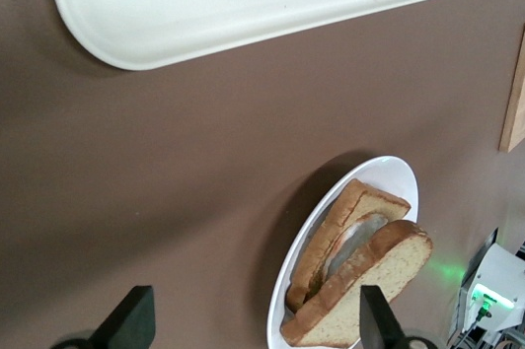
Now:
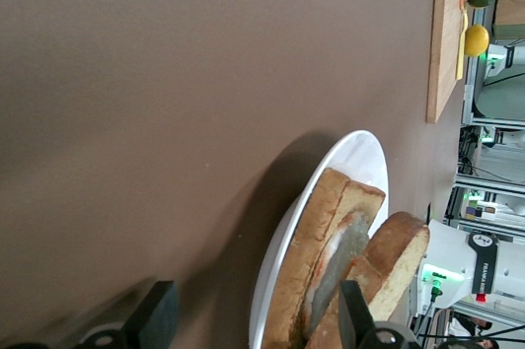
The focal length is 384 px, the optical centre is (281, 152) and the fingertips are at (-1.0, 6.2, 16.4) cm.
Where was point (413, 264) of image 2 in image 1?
[414, 262]
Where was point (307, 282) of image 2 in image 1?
[327, 252]
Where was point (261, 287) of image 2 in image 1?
[294, 246]
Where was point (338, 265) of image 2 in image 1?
[353, 247]
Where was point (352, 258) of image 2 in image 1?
[362, 244]
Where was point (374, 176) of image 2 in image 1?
[405, 191]
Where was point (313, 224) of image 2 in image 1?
[337, 214]
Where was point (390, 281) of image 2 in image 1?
[383, 264]
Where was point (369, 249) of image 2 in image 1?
[372, 240]
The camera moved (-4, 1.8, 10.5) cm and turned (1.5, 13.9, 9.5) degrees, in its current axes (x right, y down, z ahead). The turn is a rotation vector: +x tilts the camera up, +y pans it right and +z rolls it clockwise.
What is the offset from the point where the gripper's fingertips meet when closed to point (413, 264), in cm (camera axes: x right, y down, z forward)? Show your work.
Same point in image 1: (414, 262)
Lens distortion: small
Without the rotation = (414, 262) rotated by (-1.5, -13.9, -9.5) degrees = (333, 252)
Parallax in x = 333 − 413 = -80 px
Pixels from centre = 333 − 281 = 52 px
Depth = (focal length × move right − pixels from centre × move ahead) / parallax = (384 × (-4) − 52 × 10.5) / (-80) = (-1536 − 546) / (-80) = -2082 / (-80) = 26.0 cm
Right of the camera ≈ 9.1 cm
Down from the camera ≈ 7.7 cm
Offset = (right, down, depth) − fingertips = (9.1, 7.7, 26.0) − (-1.0, 6.2, 16.4) = (10.1, 1.5, 9.6) cm
Between the fingers? no
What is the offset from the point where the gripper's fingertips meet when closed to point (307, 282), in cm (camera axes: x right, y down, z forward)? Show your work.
Same point in image 1: (327, 252)
Lens distortion: small
Without the rotation = (327, 252) rotated by (-1.5, -13.9, -9.5) degrees = (251, 261)
Parallax in x = 251 − 307 = -56 px
Pixels from centre = 251 − 281 = -30 px
Depth = (focal length × move right − pixels from centre × move ahead) / parallax = (384 × (-4) − (-30) × 10.5) / (-56) = (-1536 − (-315)) / (-56) = -1221 / (-56) = 21.8 cm
Right of the camera = (x − centre x) × depth / focal length = (307 − 281) × 21.8 / 384 = 1.5 cm
Down from the camera = (y − centre y) × depth / focal length = (282 − 152) × 21.8 / 384 = 7.4 cm
Offset = (right, down, depth) − fingertips = (1.5, 7.4, 21.8) − (-1.0, 6.2, 16.4) = (2.5, 1.2, 5.4) cm
Between the fingers? no
